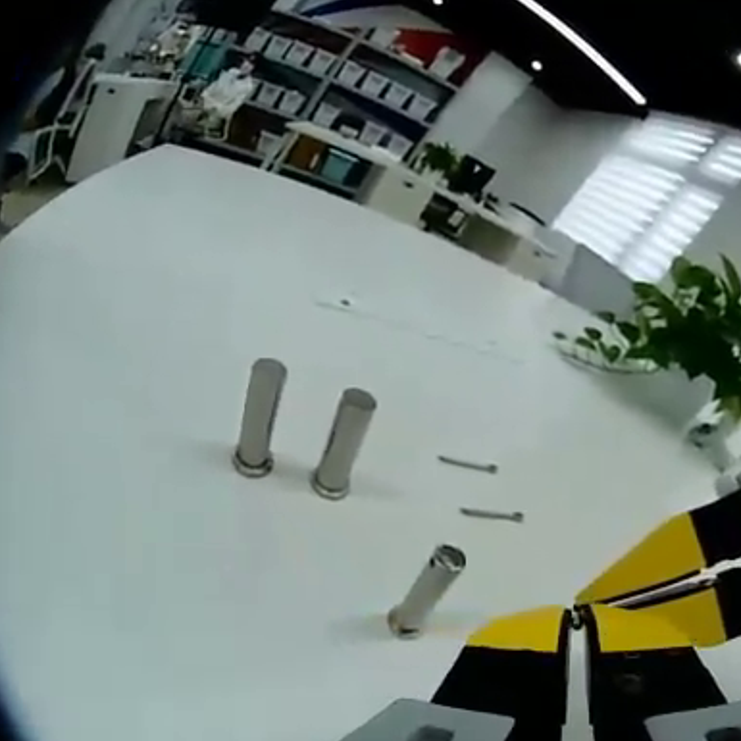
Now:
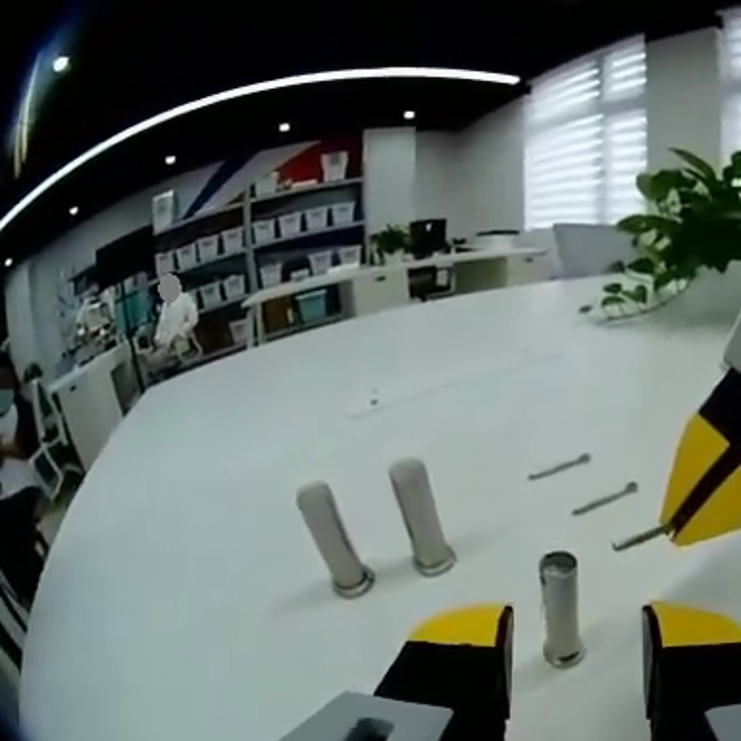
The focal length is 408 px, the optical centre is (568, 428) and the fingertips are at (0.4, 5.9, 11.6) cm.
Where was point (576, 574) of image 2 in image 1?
[458, 571]
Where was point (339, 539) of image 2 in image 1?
[267, 421]
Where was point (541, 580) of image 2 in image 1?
[430, 562]
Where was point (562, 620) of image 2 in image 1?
[426, 601]
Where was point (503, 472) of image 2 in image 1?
[421, 439]
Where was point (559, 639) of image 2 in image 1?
[410, 613]
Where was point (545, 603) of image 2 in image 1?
[418, 580]
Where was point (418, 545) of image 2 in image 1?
[326, 463]
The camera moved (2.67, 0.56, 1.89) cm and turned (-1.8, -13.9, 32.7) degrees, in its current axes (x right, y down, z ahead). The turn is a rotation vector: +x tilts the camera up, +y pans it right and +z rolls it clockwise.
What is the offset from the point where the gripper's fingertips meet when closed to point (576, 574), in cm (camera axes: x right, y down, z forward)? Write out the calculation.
In image 1: (458, 571)
Lens distortion: small
Without the rotation = (458, 571) rotated by (1.8, 13.9, -32.7) degrees = (643, 565)
Shift in x = 643 - 576 = 67 px
Pixels from centre = 643 - 568 = 75 px
Depth = (focal length · move right - pixels from centre · move ahead) / shift = (408 · 2.67 - 75 · 1.89) / 67 = (1089.36 - 141.75) / 67 = 947.61 / 67 = 14.1 cm
Right of the camera ≈ 0.3 cm
Down from the camera ≈ 5.3 cm
Offset = (right, down, depth) - fingertips = (0.3, 5.3, 14.1) - (0.4, 5.9, 11.6) = (-0.1, -0.6, 2.5) cm
Between the fingers? no
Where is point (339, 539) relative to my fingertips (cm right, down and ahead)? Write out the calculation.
In image 1: (267, 421)
Lens distortion: too large to triangulate
Depth ≈ 17.8 cm
Right of the camera ≈ -11.6 cm
Down from the camera ≈ 5.6 cm
Offset = (right, down, depth) - fingertips = (-11.6, 5.6, 17.8) - (0.4, 5.9, 11.6) = (-12.0, -0.3, 6.2) cm
Between the fingers? no
